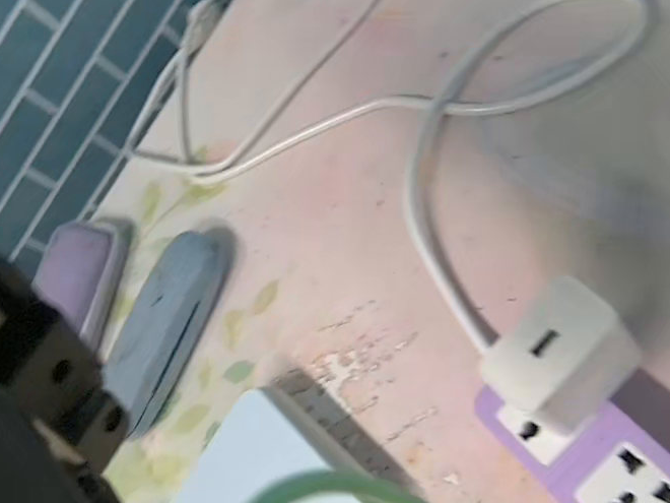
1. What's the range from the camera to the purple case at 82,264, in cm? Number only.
60.5
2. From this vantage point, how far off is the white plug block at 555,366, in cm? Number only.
28.0
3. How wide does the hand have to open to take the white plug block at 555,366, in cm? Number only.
5.4
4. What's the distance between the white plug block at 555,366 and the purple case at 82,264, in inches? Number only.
17.0
